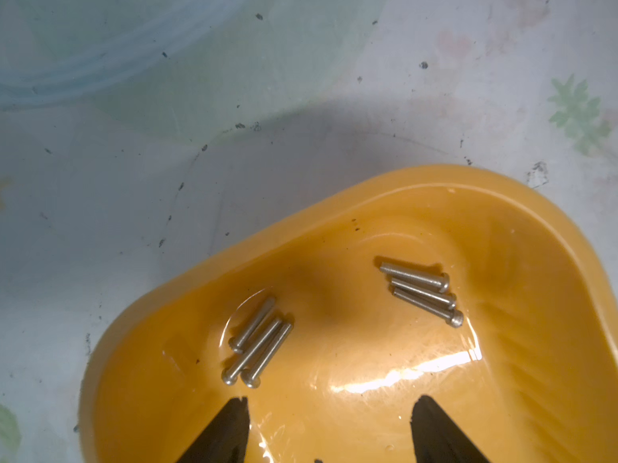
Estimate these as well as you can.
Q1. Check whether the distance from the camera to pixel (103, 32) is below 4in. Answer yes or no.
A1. No.

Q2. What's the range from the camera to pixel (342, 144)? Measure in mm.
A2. Approximately 134mm.

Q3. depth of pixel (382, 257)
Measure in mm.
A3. Approximately 133mm.

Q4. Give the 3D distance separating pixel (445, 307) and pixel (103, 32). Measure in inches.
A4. Approximately 8.4in.

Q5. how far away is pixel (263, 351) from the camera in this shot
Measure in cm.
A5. Approximately 14.0cm.

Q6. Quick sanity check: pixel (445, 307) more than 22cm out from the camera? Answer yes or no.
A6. No.

